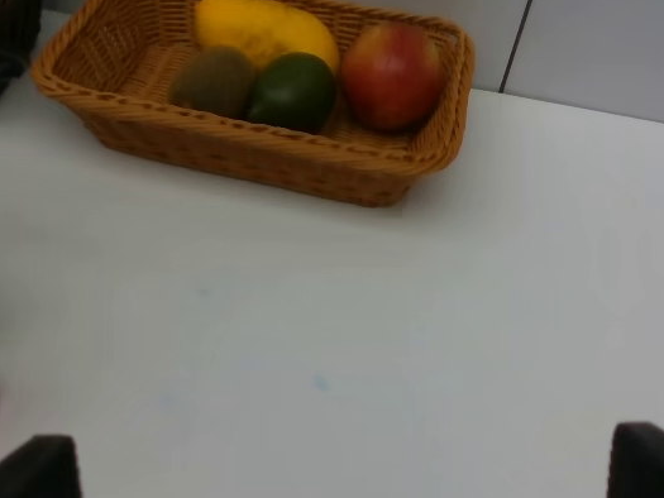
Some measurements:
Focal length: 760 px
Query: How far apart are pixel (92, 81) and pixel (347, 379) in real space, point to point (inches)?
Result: The distance is about 12.2 inches.
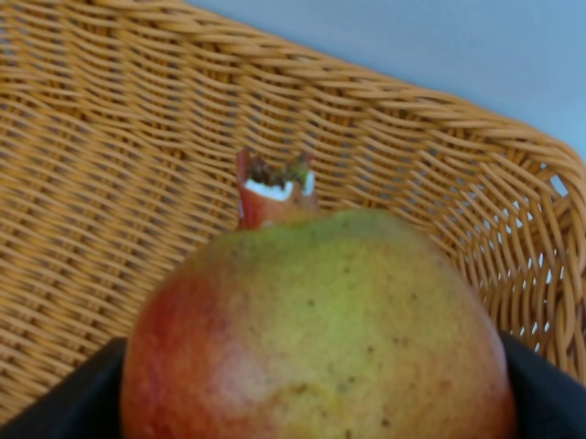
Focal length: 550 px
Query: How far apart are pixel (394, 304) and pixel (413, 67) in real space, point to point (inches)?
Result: The distance is about 6.2 inches.
